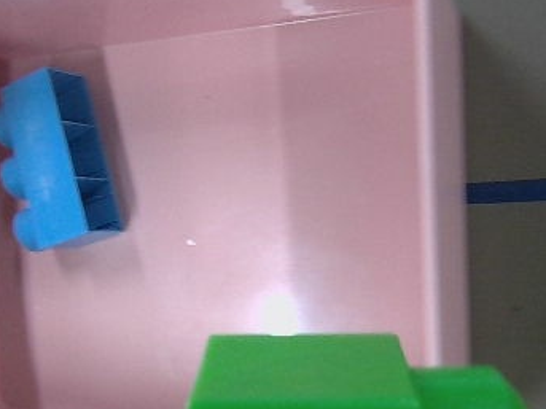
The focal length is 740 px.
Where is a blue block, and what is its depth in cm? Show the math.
Position in the image: (54, 171)
Endpoints: (28, 76), (72, 245)
Span in pixels = √((72 − 28)² + (245 − 76)²) = 175 px
True span ≈ 9.8 cm
Distance = focal length × true span / span in pixels = 740 × 9.8 / 175 = 41.4 cm
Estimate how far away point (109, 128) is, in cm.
43.1
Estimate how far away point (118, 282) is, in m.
0.439
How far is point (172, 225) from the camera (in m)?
0.420
